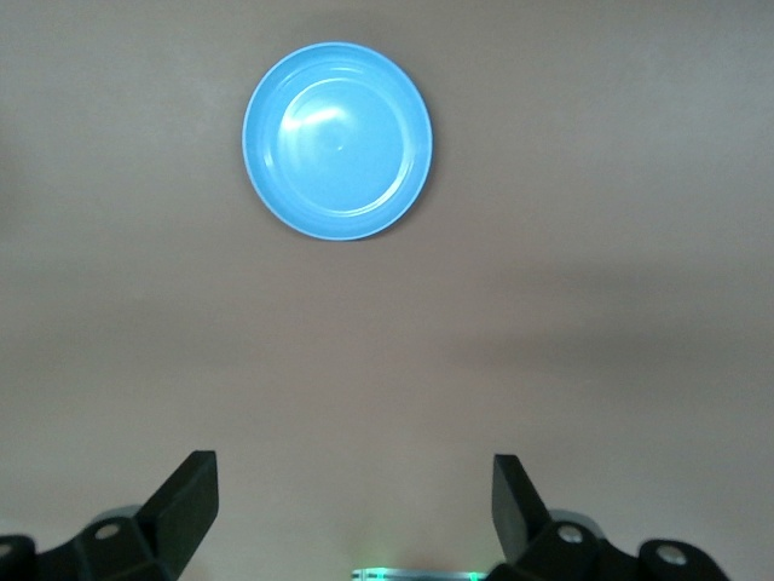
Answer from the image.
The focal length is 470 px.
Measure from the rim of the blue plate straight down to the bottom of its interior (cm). 1.4 centimeters
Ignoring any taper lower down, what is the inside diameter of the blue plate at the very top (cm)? 18.8 centimeters
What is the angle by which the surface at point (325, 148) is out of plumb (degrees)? 89°
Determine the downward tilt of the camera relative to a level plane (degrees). 75°
